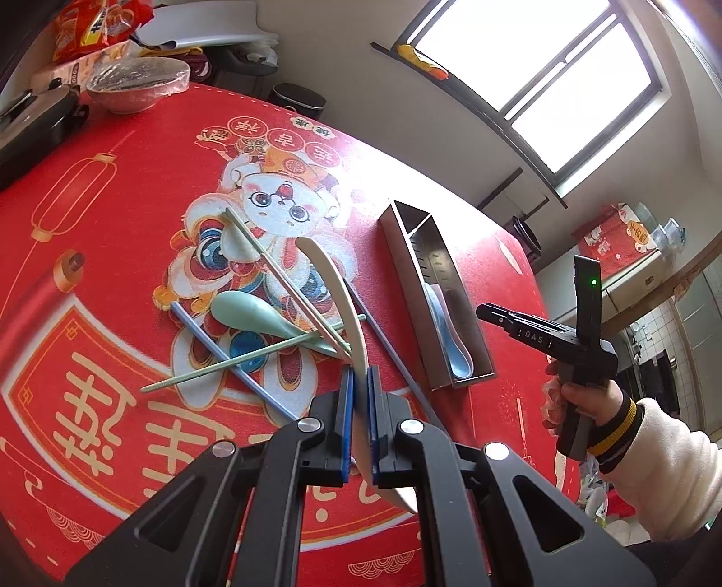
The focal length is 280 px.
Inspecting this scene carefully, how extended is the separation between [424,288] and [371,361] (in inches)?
4.26

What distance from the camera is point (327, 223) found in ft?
1.158

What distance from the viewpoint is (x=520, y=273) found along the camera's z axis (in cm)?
65.1

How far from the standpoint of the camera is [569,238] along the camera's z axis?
1647 mm

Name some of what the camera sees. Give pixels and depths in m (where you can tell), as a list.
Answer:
- green spoon (253,312): 0.222 m
- white sleeve (654,461)
- wrapped bowl (136,86)
- black appliance (32,122)
- white spoon (336,289): 0.130 m

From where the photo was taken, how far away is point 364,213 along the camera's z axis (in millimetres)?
406

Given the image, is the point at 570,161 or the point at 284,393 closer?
the point at 284,393

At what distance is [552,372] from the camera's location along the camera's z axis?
9.19 inches

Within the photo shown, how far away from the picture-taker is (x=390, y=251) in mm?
390

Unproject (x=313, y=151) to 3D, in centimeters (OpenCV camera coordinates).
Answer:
(-7.9, -25.8, 42.8)

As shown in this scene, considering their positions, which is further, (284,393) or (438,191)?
(438,191)

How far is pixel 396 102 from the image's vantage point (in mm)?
1016

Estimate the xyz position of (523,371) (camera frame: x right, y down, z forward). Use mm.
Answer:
(303, 130, 435)

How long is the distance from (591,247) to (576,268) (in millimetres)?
1872

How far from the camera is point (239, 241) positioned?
0.884ft

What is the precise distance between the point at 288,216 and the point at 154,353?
0.220 meters

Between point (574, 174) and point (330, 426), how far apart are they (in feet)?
6.902

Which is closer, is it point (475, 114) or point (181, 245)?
point (181, 245)
